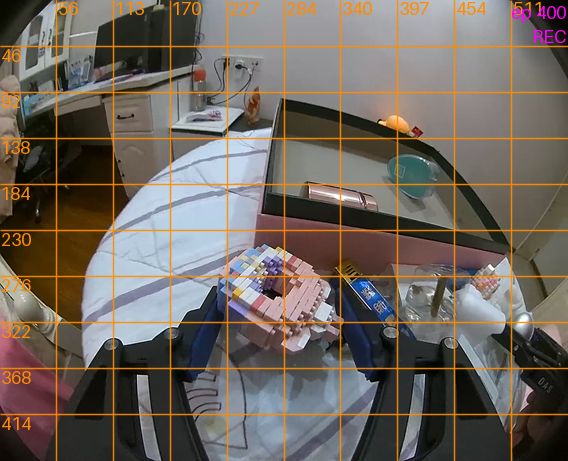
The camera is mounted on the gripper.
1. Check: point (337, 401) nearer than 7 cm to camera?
No.
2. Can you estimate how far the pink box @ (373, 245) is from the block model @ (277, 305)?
The estimated distance from the pink box @ (373, 245) to the block model @ (277, 305) is 8 cm.
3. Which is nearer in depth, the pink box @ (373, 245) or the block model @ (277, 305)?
Looking at the pink box @ (373, 245) and the block model @ (277, 305), what sits nearer the lens is the block model.
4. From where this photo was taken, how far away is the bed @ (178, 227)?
The depth of the bed @ (178, 227) is 16 cm.
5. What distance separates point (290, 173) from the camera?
The camera is separated from point (290, 173) by 23 cm.
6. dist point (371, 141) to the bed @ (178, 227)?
Point (371, 141) and the bed @ (178, 227) sit about 30 cm from each other.
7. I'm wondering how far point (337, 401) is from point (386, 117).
A string stretched from point (386, 117) to point (337, 401) would measure 144 cm.
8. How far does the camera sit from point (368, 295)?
From the viewpoint of this photo, point (368, 295) is 13 cm away.
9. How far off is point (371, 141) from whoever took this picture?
Looking through the camera, point (371, 141) is about 30 cm away.
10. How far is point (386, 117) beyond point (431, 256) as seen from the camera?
The additional distance from the camera to point (386, 117), beyond point (431, 256), is 95 cm.
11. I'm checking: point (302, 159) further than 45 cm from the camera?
No.
